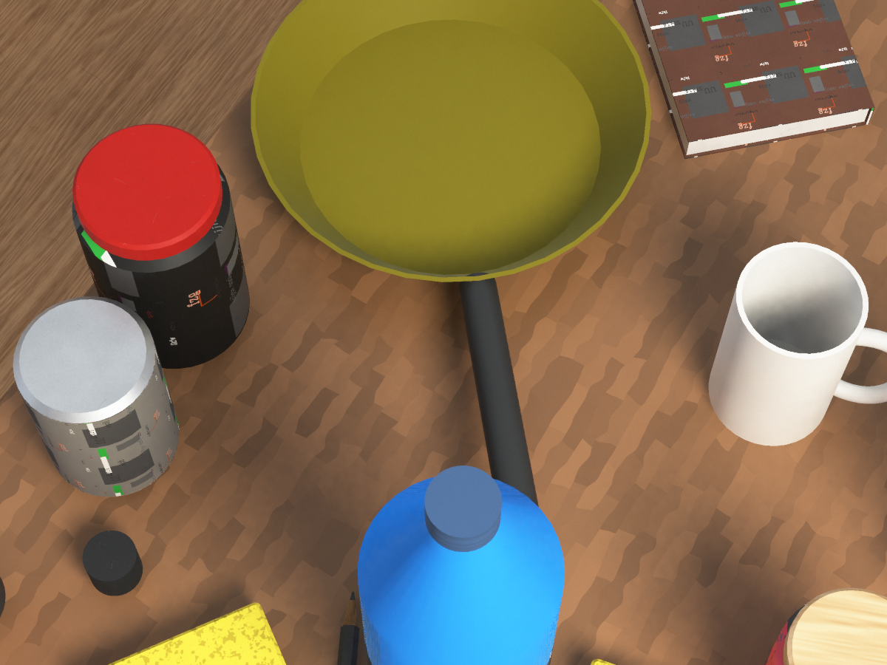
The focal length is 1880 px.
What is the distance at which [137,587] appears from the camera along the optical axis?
103.8cm

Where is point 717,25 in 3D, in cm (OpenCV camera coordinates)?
(17.2, -19.3, 118.5)

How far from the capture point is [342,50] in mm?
1191

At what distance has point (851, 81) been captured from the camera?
1.17 meters

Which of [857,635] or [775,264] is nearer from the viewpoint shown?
[857,635]

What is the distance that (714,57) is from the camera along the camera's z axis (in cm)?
117.4

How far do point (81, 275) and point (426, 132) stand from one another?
3.001ft

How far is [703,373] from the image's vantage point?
43.23 inches

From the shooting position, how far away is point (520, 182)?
1152 millimetres

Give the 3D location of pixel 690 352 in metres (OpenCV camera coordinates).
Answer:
(0.145, 0.012, 1.104)

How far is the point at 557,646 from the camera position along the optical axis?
1.02m

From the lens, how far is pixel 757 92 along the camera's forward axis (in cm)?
116.2

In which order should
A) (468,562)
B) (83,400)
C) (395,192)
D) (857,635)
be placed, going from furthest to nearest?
1. (395,192)
2. (83,400)
3. (857,635)
4. (468,562)

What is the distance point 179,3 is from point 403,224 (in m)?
1.10

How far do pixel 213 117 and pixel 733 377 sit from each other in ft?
3.82

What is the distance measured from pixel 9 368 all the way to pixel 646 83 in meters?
1.01

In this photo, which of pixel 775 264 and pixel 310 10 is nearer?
pixel 775 264
